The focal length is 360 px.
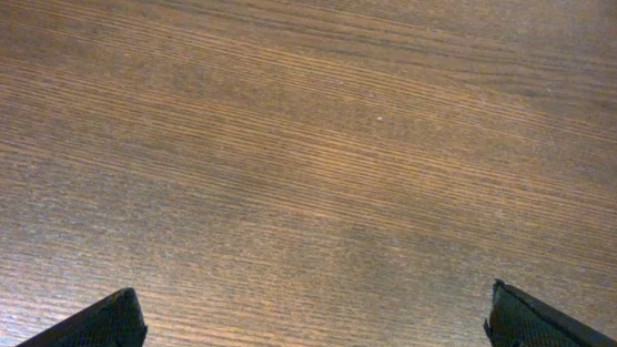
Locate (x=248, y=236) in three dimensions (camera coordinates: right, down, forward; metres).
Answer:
(-0.031, 0.033, 0.186)

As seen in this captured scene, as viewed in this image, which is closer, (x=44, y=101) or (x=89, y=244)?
(x=89, y=244)

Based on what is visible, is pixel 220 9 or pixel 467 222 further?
pixel 220 9

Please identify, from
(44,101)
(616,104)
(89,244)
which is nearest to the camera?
(89,244)

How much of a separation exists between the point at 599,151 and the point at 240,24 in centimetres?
23.3

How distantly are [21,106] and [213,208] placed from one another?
120 mm

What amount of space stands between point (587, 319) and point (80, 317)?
0.750 ft

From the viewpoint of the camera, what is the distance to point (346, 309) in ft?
0.58

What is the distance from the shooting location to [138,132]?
0.20 m

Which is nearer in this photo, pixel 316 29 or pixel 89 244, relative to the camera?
pixel 89 244

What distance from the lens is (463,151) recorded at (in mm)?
207

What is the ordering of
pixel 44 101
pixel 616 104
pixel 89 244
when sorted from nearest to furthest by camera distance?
pixel 89 244, pixel 44 101, pixel 616 104

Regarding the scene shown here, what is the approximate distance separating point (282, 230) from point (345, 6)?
5.88 inches

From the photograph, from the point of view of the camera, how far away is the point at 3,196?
0.603ft

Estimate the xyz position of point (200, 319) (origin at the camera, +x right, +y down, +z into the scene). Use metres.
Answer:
(-0.052, 0.070, 0.173)

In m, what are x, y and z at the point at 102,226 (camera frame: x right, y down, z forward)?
(-0.103, 0.027, 0.183)

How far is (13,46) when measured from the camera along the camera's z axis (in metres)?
0.21

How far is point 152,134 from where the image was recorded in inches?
7.82

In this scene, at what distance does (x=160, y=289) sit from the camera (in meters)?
0.18

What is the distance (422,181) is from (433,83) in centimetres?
6.4

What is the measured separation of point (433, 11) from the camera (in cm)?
23.6

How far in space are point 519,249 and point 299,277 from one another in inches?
4.79

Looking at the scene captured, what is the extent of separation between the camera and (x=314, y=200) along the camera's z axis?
0.19 meters
